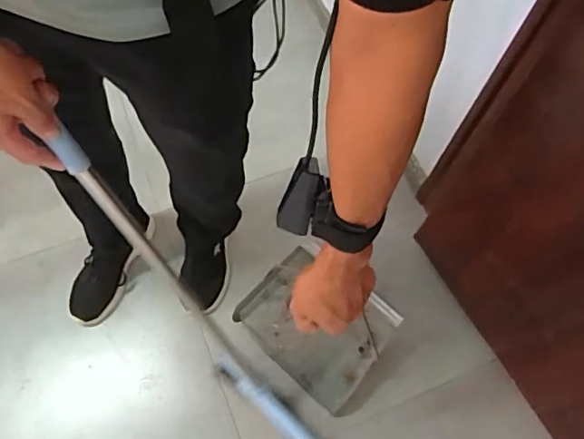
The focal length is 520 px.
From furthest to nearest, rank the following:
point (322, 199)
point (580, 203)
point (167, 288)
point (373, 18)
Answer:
point (167, 288) > point (580, 203) > point (322, 199) > point (373, 18)

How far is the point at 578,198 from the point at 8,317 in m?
1.121

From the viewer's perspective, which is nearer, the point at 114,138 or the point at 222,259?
the point at 114,138

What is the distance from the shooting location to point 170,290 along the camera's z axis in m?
1.142

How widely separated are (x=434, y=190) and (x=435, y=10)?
0.836 m

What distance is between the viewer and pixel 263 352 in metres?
1.097

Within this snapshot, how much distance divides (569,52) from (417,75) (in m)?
0.454

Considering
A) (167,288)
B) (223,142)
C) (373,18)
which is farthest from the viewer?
(167,288)

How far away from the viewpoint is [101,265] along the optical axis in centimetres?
111.9

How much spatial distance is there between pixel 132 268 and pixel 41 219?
25.4cm

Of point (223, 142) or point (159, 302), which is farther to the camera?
point (159, 302)

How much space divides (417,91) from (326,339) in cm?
81.5

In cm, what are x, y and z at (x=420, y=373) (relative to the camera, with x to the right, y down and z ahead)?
(26.1, 31.3, 106.6)

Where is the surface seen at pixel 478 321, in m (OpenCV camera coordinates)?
(0.377, 0.206, 1.057)

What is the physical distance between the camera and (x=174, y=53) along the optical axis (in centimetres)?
45.0

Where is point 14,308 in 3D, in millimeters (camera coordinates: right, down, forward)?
(-600, 193, 1129)

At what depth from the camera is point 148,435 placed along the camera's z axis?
40.60 inches

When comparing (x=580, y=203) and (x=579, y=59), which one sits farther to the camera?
(x=580, y=203)

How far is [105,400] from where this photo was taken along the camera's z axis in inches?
41.82

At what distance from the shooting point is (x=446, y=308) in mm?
1097

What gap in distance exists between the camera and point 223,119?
579 mm

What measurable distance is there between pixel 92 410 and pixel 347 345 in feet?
1.744

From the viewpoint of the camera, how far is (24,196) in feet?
4.070
